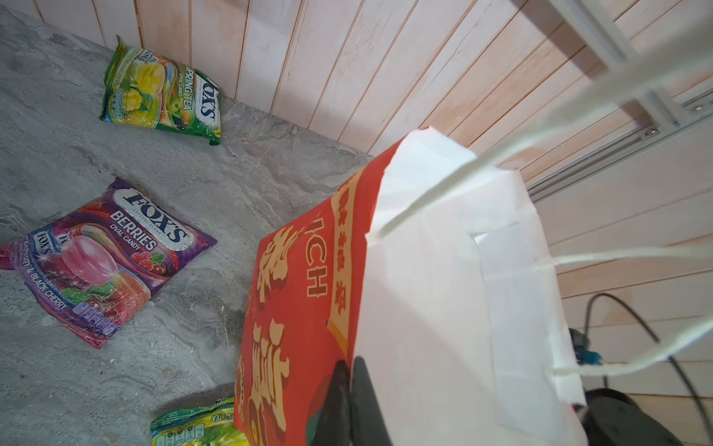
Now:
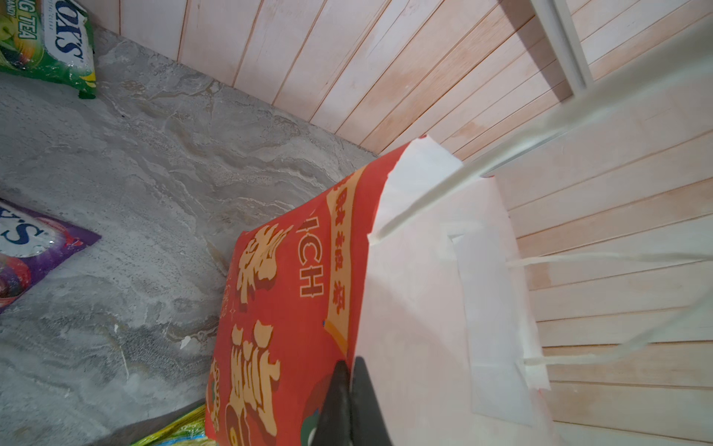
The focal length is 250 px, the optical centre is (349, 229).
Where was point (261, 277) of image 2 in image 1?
moved
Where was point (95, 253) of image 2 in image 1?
[213, 253]
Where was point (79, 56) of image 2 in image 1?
[213, 117]
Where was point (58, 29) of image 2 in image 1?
[203, 101]
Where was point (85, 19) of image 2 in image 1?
[217, 92]
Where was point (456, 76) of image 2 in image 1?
[507, 104]
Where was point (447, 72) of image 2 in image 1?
[498, 102]
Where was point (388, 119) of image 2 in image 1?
hidden
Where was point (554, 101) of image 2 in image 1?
[625, 120]
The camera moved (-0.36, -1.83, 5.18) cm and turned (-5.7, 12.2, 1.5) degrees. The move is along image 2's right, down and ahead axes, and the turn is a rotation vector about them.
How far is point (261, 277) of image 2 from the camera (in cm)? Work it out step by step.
In image 1: it moved, so can't triangulate
Depth: about 16.0 cm
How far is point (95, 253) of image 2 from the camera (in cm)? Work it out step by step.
In image 1: (213, 253)
Lens distortion: small
With the camera's turn undone = (213, 253) rotated by (5.7, -12.2, -1.5) degrees = (135, 235)
Parallax in x = 135 - 95 = 40 px
Pixels from centre = 135 - 349 = -214 px
Depth = (focal length * move right - pixels from centre * move ahead) / parallax = (250 * (-0.36) - (-214) * 5.18) / 40 = (-90 - (-1108.52)) / 40 = 1018.52 / 40 = 25.5 cm
